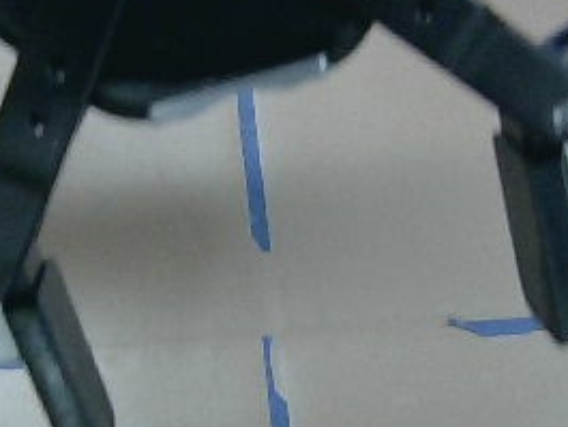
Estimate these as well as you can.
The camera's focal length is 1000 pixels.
### Estimate the distance between the camera and the spot at column 238, row 232. [cm]
58.4

### Estimate the distance between the camera and the spot at column 393, row 5. [cm]
15.1

### Estimate the distance between the camera and the spot at column 275, row 9. [cm]
15.0

